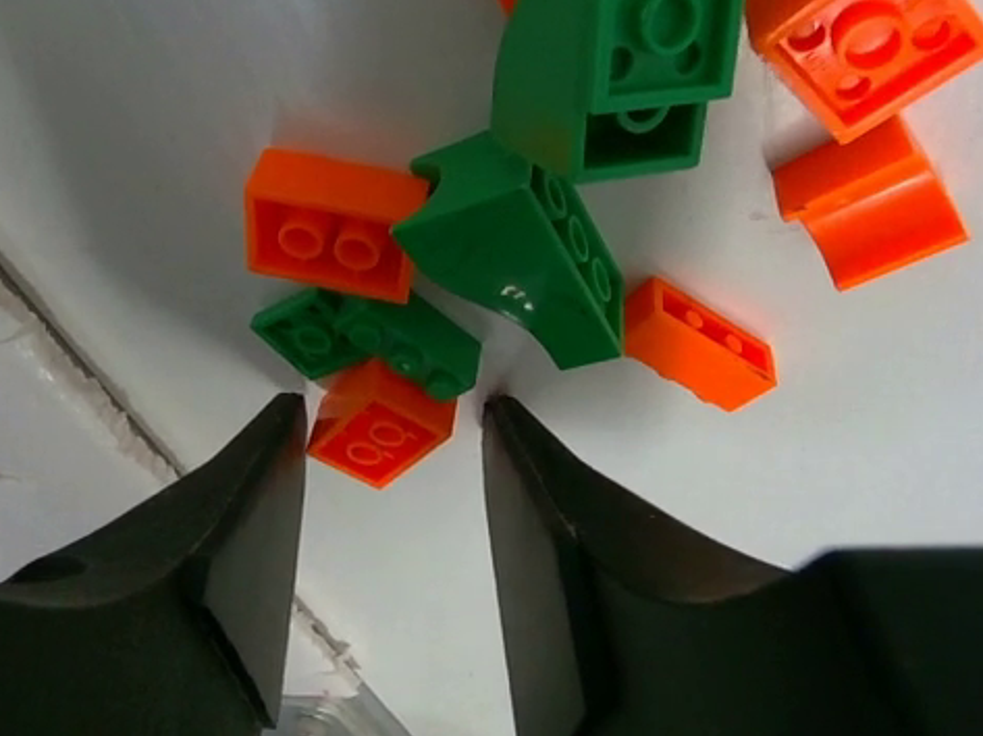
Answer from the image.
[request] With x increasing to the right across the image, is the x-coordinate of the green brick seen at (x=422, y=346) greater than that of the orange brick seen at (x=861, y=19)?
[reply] no
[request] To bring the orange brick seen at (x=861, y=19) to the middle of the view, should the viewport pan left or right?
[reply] right
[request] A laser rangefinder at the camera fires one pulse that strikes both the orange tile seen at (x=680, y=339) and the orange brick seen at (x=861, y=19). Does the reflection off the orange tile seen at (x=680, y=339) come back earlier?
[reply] no
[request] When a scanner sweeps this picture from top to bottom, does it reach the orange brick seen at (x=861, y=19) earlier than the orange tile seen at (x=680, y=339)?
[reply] yes
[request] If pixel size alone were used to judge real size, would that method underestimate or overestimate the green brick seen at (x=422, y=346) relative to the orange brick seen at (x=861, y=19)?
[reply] underestimate
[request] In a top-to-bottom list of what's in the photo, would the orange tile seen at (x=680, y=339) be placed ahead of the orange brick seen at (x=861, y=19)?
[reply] no
